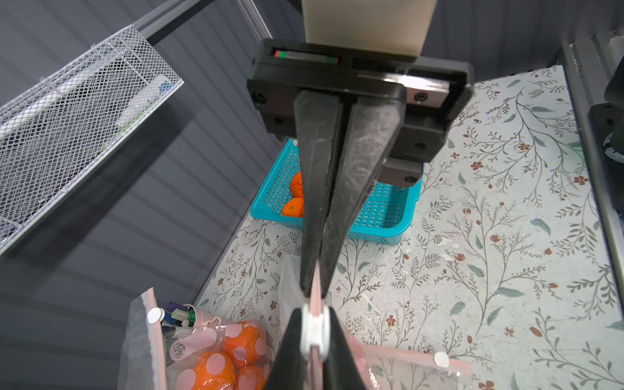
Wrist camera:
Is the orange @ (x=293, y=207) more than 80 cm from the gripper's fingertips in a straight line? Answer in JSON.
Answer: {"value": false}
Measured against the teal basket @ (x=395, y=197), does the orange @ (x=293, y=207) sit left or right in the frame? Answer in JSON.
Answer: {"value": "left"}
